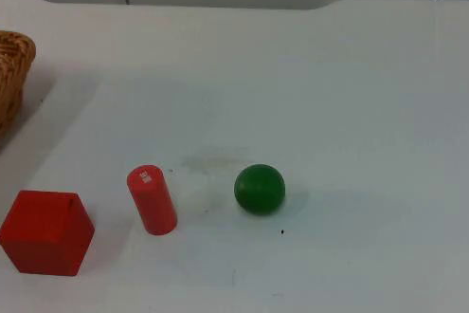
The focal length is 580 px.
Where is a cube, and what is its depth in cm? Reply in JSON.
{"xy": [45, 232], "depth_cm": 44.8}
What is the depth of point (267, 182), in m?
0.491
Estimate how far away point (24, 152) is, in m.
0.576
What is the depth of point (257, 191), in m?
0.489
